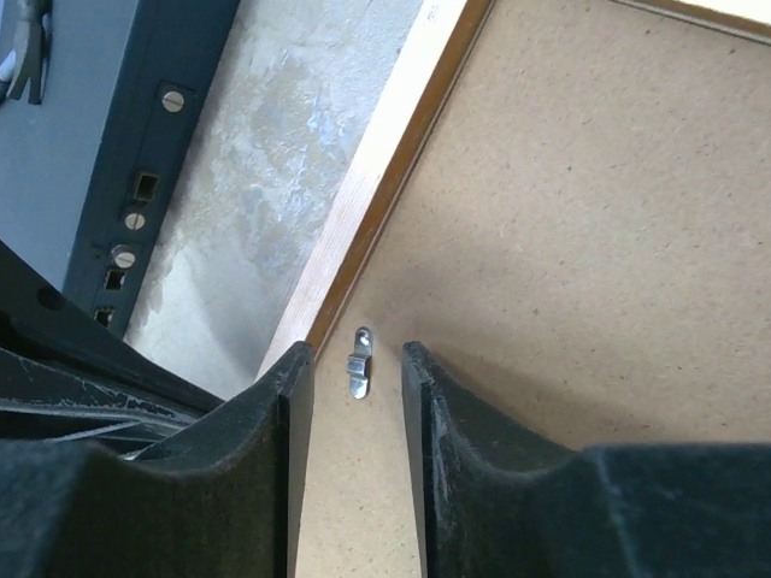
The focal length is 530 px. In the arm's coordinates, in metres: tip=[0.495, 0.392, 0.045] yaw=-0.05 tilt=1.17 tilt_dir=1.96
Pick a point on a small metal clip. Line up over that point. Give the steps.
Small metal clip: pixel (359, 360)
Spot straight below the gripper: (392, 350)
Error right in the picture ≈ -0.013 m
Error up in the picture ≈ -0.003 m
Picture right, in the arm's axes = (cos(yaw), sin(yaw)) = (cos(-0.05), sin(-0.05)) = (0.999, -0.050)
Picture up, in the arm's axes = (-sin(yaw), cos(yaw)) = (0.050, 0.999)
Move = error right × picture right + error up × picture up = -0.013 × (0.999, -0.050) + (-0.003) × (0.050, 0.999) = (-0.013, -0.002) m
New position = tip + move = (0.495, 0.392) + (-0.013, -0.002) = (0.482, 0.390) m
Length of the move = √((-0.013)² + (-0.002)²) = 0.013 m
Already lined up (within 0.02 m)? 0.013 < 0.02, so yes
